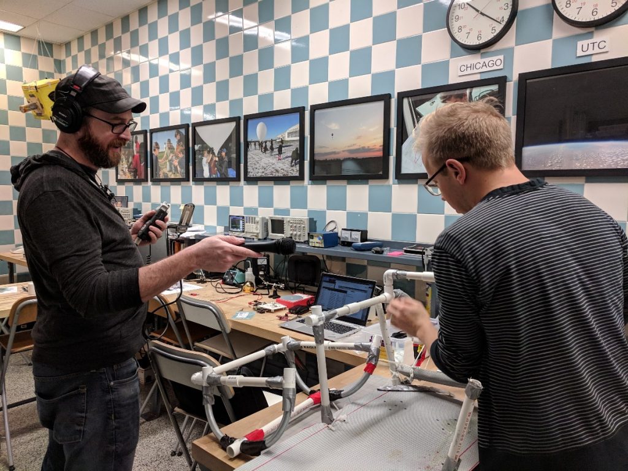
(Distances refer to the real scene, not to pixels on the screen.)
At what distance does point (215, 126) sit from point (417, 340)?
2556 millimetres

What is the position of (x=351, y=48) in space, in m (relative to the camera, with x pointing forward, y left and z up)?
(2.66, -0.24, 1.20)

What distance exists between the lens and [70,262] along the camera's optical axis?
104cm

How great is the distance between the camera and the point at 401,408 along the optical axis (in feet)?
4.00

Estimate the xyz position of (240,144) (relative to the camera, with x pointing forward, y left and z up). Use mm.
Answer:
(3357, 593, 737)

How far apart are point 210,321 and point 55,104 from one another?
132 cm

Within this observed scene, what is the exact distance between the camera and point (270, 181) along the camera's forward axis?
10.4ft

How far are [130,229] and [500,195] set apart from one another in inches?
56.6

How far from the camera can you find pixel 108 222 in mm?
1191

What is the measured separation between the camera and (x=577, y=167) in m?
1.92

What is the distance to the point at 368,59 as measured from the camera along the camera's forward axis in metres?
2.60

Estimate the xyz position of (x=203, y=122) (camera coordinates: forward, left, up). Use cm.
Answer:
(358, 95, 97)

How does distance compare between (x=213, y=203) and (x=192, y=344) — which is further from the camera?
(x=213, y=203)

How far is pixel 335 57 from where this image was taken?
9.03ft

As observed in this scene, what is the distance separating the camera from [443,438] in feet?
3.52

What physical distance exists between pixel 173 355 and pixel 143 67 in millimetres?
3642

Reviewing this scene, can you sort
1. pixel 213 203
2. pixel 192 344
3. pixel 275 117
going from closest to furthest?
pixel 192 344, pixel 275 117, pixel 213 203

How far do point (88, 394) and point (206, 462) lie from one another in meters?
0.40

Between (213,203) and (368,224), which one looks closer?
(368,224)

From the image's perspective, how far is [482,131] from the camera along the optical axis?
2.97 ft

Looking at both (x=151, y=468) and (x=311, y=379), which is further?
(x=311, y=379)

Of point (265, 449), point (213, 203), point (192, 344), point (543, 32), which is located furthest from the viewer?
point (213, 203)

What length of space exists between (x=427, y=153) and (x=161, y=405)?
251 cm
